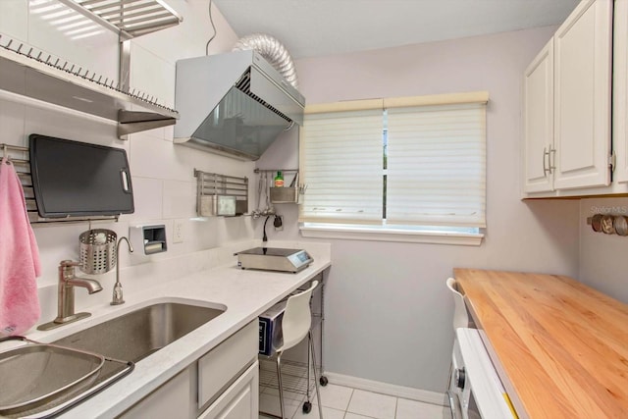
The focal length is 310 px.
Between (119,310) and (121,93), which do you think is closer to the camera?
(121,93)

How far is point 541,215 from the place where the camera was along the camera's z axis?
6.47ft

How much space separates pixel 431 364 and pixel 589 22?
6.61ft

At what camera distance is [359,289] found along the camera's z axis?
2260mm

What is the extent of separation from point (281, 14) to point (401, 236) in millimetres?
1687

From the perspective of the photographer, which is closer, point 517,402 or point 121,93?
point 517,402

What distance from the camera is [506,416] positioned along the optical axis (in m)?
0.72

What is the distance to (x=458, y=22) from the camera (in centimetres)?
196

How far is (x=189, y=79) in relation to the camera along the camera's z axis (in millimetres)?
1636

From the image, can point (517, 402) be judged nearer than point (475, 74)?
Yes

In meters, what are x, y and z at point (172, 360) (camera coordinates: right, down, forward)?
(-0.37, 0.39, 0.81)

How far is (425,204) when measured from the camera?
214 centimetres

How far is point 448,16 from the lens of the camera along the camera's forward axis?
193 cm

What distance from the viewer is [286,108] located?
2033 mm

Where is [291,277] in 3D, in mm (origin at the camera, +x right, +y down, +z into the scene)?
(-123, 376, 1741)

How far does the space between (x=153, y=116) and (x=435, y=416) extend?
2272 millimetres

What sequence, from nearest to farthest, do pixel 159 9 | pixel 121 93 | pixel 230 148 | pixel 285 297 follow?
pixel 121 93 < pixel 159 9 < pixel 285 297 < pixel 230 148

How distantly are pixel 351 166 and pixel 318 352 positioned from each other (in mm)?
1410

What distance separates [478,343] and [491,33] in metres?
1.94

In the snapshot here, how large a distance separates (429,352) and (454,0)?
2213mm

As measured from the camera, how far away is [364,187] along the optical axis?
89.1 inches

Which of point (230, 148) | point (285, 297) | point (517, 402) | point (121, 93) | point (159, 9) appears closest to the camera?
point (517, 402)

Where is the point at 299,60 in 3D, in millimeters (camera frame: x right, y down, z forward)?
(-110, -1148, 2410)
